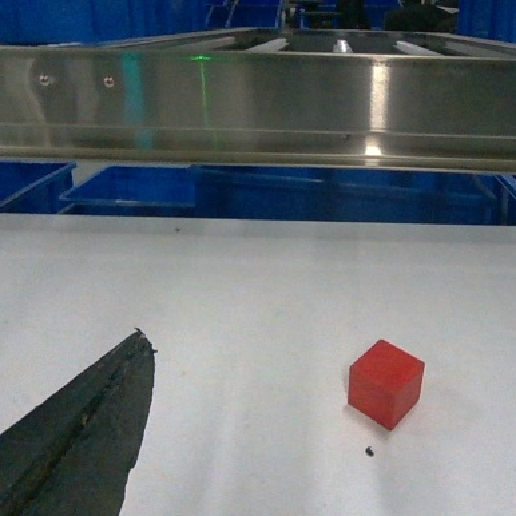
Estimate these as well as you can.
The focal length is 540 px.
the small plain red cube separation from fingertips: 24.4 cm
